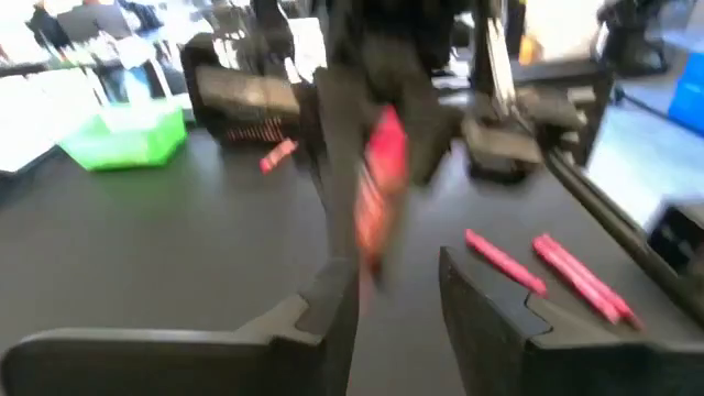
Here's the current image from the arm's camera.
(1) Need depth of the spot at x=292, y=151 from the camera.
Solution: 517 mm
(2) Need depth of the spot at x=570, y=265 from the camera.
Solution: 283 mm
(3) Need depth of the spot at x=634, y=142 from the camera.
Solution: 1959 mm
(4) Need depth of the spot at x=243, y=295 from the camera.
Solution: 305 mm
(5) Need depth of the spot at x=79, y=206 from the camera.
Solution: 454 mm
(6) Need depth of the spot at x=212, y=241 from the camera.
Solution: 369 mm
